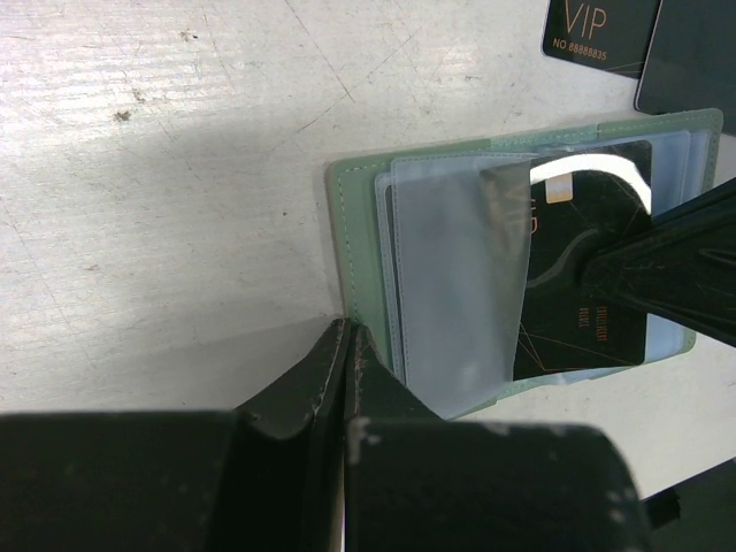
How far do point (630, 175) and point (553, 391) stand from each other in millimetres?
96

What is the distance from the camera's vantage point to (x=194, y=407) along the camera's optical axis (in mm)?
141

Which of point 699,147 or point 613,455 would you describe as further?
point 699,147

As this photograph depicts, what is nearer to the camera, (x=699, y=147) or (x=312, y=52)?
(x=312, y=52)

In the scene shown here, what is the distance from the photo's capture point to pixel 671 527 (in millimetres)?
271

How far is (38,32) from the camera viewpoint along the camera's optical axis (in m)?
0.103

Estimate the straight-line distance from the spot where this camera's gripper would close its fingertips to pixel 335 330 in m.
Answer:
0.015

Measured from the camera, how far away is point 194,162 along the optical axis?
12.2 cm

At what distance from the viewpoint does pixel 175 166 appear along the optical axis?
121mm

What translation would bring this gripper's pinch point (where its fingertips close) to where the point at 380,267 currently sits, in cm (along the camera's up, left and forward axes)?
(2.2, -1.0, -0.3)

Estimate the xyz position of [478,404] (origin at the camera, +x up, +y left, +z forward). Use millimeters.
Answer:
(-47, -44, 174)

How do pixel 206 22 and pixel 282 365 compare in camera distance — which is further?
pixel 282 365

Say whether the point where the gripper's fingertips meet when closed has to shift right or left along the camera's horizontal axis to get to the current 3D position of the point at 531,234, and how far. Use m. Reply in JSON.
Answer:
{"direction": "right", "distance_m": 0.062}

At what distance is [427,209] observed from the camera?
0.145 meters

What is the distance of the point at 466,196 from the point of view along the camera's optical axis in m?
0.147

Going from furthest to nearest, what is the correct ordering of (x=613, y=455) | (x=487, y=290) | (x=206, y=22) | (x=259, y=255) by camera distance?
(x=487, y=290) → (x=259, y=255) → (x=206, y=22) → (x=613, y=455)

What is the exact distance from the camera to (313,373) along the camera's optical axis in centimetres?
9.9

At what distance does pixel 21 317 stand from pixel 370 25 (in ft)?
0.408

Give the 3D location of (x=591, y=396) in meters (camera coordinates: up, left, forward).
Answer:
(-0.054, -0.105, 0.209)

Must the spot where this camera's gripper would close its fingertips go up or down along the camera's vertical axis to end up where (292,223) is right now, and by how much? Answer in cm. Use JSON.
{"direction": "up", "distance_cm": 3.4}

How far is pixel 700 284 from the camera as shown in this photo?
5.45 inches

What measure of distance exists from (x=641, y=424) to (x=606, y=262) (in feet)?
0.420

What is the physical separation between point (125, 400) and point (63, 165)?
68mm

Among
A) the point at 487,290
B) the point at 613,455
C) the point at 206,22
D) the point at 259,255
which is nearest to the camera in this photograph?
the point at 613,455

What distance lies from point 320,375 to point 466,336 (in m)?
0.079

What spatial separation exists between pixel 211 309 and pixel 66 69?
0.230ft

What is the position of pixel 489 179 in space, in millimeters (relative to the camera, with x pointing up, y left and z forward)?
(33, -40, 147)
